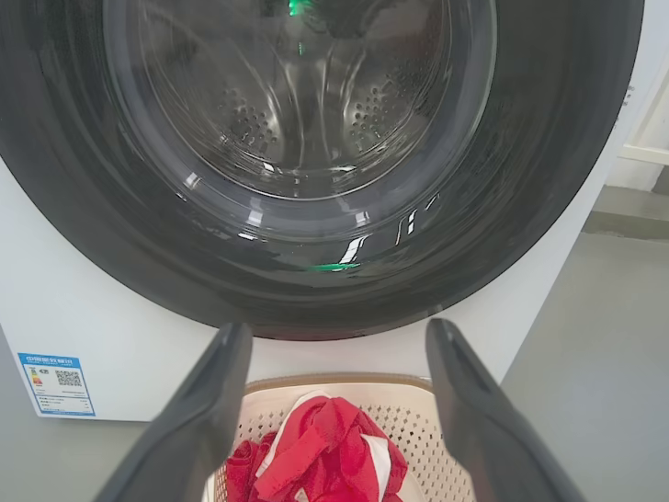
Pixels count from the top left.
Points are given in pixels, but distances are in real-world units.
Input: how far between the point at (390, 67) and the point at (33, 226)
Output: Looks like 35.0 cm.
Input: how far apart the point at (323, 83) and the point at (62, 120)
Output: I'd say 21.0 cm.
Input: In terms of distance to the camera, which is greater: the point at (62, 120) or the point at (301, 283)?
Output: It would be the point at (301, 283).
